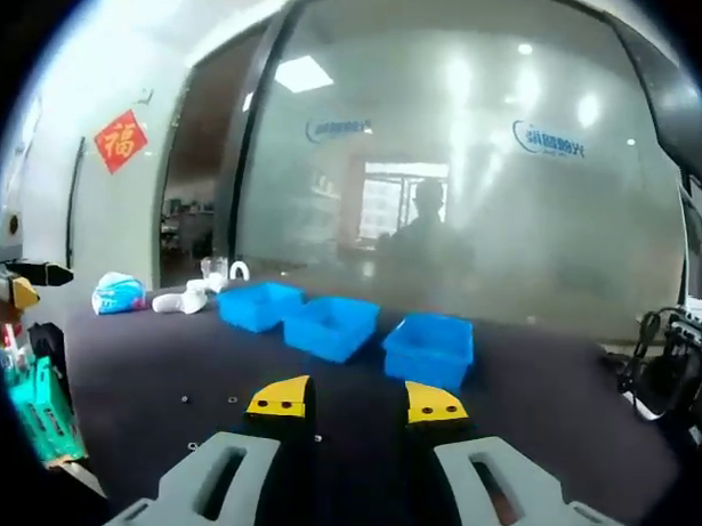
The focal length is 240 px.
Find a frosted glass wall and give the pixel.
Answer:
(442,192)

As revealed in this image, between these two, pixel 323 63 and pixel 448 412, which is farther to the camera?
pixel 323 63

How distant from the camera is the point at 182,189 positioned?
1158 mm

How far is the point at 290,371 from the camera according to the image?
0.30m

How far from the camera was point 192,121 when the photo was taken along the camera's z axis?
3.592 feet

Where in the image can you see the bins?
[328, 326]

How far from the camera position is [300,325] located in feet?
1.15

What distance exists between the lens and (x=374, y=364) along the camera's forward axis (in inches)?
13.19

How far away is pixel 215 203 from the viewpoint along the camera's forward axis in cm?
85.7

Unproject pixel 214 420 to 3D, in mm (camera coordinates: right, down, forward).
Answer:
(-140, 156, 175)

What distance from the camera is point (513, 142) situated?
1.579ft

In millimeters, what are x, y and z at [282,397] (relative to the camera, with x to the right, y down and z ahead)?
(-28, 53, 83)

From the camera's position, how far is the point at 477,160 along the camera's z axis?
53.0cm

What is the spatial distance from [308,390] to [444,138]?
2.181 ft

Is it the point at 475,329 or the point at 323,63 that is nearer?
the point at 475,329

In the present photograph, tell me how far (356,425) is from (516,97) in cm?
83.3

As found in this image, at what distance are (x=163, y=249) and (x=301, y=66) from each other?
55.20 inches

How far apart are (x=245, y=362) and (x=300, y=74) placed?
0.97 meters

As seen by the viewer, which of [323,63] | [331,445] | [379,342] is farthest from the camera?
[323,63]
